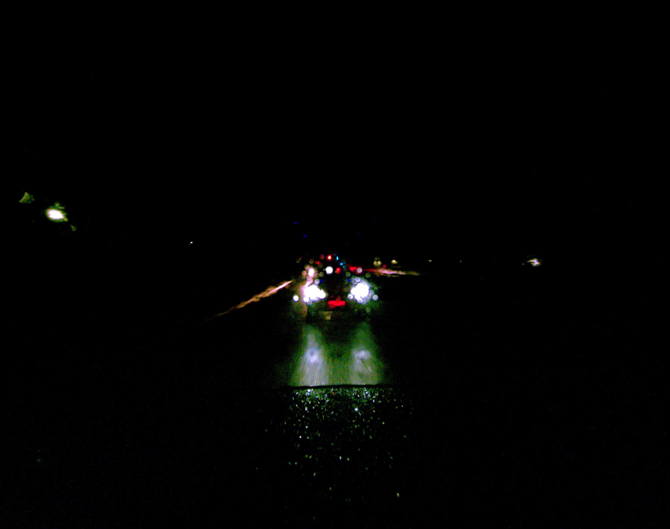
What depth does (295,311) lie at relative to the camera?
29.3 ft

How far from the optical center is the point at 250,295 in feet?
42.9

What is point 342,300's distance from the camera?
698 centimetres

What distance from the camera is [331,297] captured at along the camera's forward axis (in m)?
6.80

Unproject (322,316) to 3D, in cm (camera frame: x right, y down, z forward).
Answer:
(-41, 147, 699)

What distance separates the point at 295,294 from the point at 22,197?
36.0m

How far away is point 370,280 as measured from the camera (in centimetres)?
2448

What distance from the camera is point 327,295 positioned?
22.3ft

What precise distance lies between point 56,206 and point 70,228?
5235 mm

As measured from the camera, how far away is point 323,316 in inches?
266

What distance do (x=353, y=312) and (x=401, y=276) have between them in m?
20.5

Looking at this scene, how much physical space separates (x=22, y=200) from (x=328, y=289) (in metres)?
41.1

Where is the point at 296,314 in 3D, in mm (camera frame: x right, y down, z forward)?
(-1428, 1669, 8330)

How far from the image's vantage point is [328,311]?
6.78 m

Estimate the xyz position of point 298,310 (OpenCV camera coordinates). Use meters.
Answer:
(-1.45, 1.67, 9.05)

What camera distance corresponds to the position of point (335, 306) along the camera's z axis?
22.1ft
